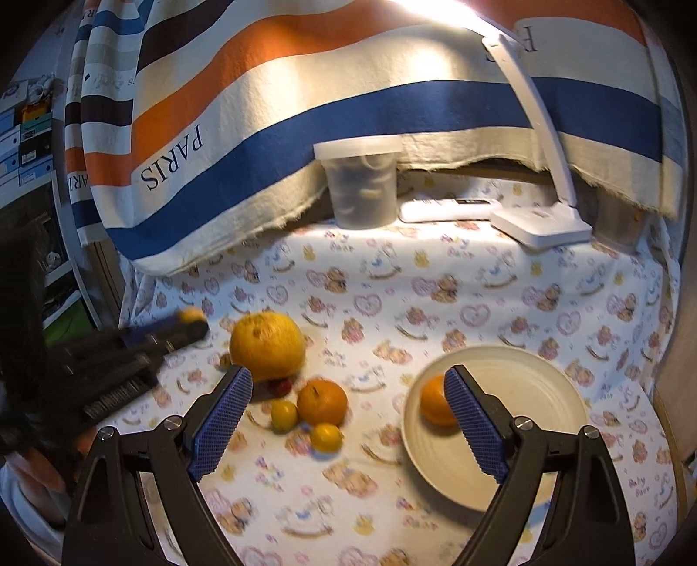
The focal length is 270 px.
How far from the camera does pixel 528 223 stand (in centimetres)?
22.6

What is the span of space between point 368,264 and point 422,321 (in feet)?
0.315

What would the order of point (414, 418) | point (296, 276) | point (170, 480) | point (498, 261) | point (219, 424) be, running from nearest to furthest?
point (170, 480), point (219, 424), point (414, 418), point (498, 261), point (296, 276)

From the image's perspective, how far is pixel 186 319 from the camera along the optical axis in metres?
0.173

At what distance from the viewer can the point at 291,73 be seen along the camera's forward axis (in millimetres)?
220

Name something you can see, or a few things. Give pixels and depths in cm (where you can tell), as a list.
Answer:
- white remote (448, 209): 29.5 cm
- small red fruit (281, 387): 27.3 cm
- cream plate (522, 392): 22.8 cm
- clear lidded tub (359, 186)
- white desk lamp (540, 227): 21.7 cm
- large citrus (267, 343): 25.2 cm

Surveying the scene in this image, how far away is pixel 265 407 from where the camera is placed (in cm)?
26.3

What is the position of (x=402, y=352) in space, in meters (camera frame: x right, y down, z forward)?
(0.067, 0.072, 0.321)

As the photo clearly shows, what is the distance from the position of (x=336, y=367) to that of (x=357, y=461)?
0.129 metres

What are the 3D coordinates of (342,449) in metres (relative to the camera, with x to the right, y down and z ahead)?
(-0.005, 0.142, 0.215)

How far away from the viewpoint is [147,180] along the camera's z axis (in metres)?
0.275

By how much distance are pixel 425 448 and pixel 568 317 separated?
0.232m

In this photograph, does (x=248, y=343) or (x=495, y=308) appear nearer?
(x=248, y=343)

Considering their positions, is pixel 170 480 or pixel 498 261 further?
pixel 498 261

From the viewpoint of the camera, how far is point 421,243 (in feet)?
0.888

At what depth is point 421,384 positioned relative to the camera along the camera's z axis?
0.822 ft

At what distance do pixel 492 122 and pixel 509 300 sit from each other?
9.15 inches

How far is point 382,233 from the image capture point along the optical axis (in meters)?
0.287
